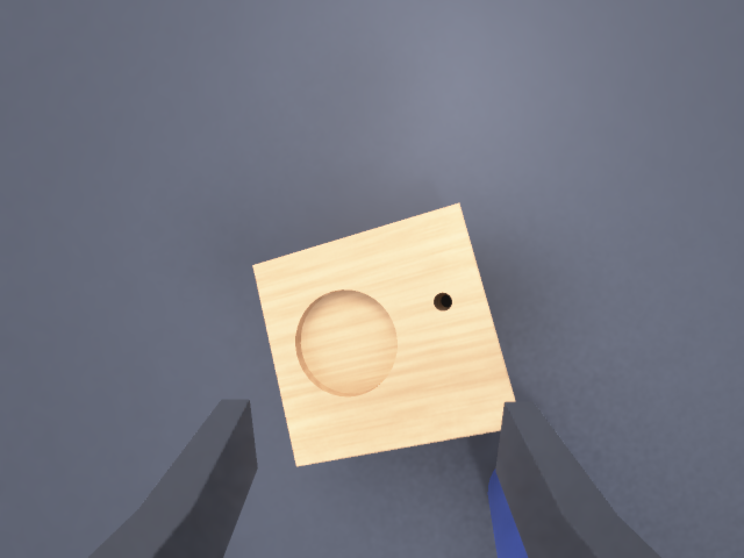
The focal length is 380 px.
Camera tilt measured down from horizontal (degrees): 77
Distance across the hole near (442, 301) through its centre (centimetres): 0.6
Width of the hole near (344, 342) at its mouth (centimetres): 3.4
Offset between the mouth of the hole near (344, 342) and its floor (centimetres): 0.4
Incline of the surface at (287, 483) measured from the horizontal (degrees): 0
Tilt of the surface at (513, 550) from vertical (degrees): 0
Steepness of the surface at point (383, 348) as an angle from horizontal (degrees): 0
